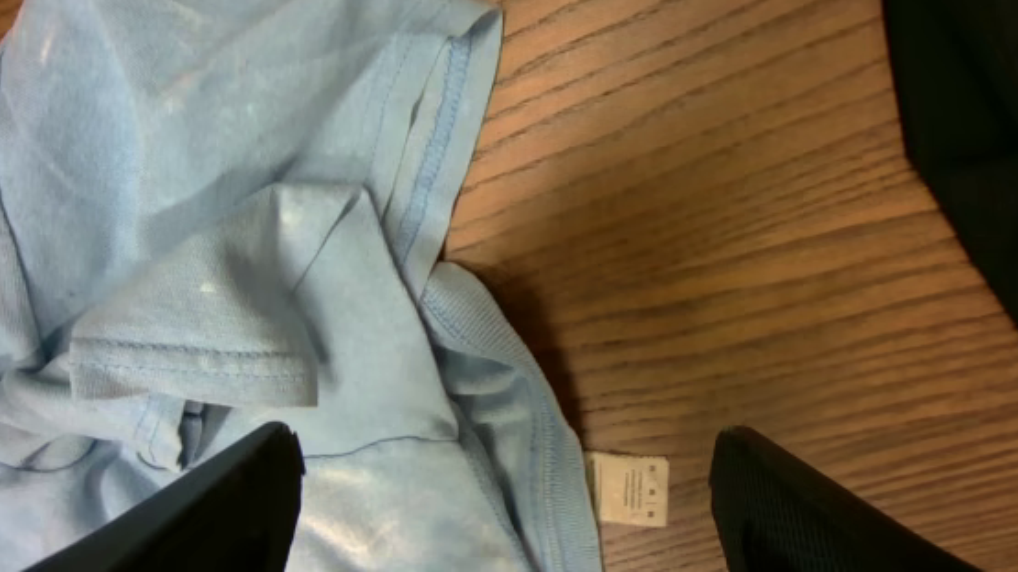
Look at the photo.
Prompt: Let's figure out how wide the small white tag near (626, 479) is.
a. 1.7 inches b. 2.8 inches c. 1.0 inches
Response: c. 1.0 inches

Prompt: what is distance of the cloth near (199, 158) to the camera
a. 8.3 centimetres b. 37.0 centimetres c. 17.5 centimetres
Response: c. 17.5 centimetres

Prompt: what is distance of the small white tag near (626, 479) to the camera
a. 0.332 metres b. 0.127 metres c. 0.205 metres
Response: c. 0.205 metres

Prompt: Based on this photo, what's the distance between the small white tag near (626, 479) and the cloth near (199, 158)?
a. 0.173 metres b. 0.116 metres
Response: a. 0.173 metres

